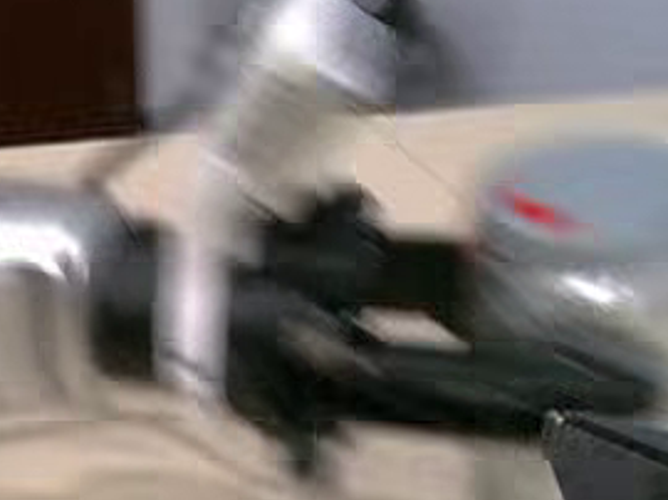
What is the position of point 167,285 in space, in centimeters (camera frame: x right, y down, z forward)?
(-4.4, 0.9, 25.6)

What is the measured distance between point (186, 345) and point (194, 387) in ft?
0.039

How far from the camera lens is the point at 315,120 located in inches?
9.62

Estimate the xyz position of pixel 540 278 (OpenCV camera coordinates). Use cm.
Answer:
(4.9, 0.8, 24.9)

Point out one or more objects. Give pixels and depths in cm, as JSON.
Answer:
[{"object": "jar", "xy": [582, 320], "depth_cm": 24.7}]

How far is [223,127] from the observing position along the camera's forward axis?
248mm

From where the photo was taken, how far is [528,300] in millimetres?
251

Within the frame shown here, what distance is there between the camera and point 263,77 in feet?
0.780

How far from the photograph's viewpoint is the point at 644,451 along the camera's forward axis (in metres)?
0.091

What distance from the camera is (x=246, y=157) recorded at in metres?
0.250

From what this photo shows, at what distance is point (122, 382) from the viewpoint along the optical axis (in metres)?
0.267

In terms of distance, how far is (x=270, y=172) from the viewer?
253mm
